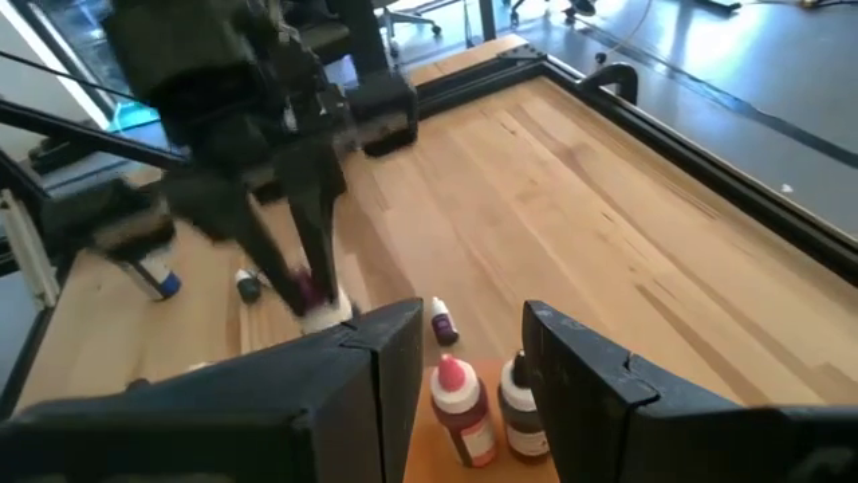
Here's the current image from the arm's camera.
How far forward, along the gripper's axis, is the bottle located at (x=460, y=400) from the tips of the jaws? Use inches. 3.9
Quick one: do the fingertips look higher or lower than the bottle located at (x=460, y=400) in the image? higher
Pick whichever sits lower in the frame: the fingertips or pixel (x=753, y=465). pixel (x=753, y=465)
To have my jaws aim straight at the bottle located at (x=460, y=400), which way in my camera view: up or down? down
